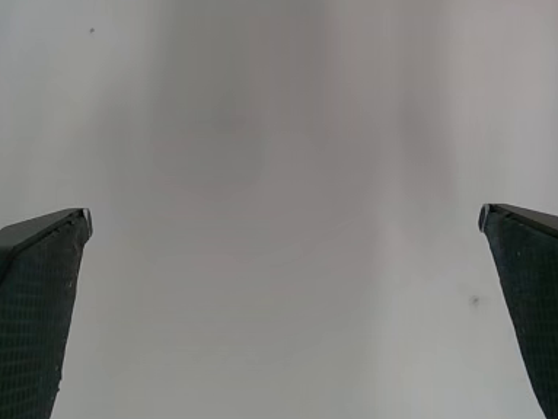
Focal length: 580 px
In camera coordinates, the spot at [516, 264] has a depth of 0.094 metres.
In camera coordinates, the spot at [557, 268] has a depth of 0.081 metres.
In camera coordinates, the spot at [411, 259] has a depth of 0.157 metres.
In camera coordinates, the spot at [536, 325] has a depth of 0.087 metres.
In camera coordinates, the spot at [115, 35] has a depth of 0.181 metres.
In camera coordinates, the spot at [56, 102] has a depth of 0.176 metres.
